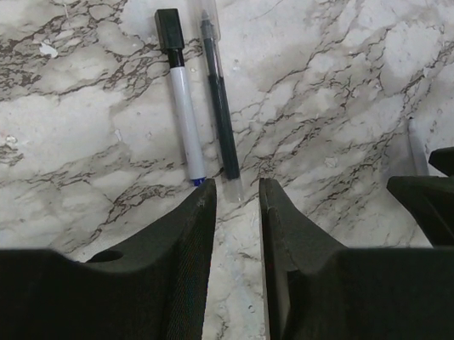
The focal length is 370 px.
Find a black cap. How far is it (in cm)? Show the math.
Location: (166, 16)
Opposite edges: (165, 10), (173, 48)
Span in the image = √((173 - 165)² + (48 - 10)²) = 39 px
True span ≈ 2.2 cm
Distance = focal length · true span / span in the image = 370 · 2.2 / 39 = 20.9 cm
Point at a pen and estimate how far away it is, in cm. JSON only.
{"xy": [206, 8], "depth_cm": 22.3}
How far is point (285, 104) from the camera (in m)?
0.25
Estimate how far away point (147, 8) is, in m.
0.22
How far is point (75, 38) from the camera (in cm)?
20.0
